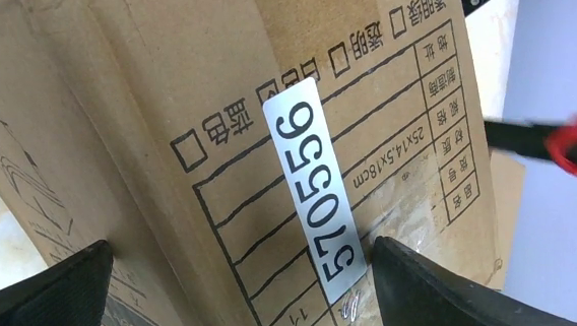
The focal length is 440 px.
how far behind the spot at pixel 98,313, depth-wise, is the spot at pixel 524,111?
Relative to the camera, the spot at pixel 524,111 is deeper than the spot at pixel 98,313 by 729 millimeters.
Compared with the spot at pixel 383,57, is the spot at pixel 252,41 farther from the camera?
Nope.
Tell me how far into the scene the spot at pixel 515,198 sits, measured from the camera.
The distance between the camera and the spot at pixel 515,198 comes out to 616 millimeters.
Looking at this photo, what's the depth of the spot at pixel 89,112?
From the viewpoint of this photo, the spot at pixel 89,112 is 90 millimeters away.
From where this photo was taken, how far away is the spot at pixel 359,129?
The camera sees the spot at pixel 359,129 at a depth of 138 millimeters.
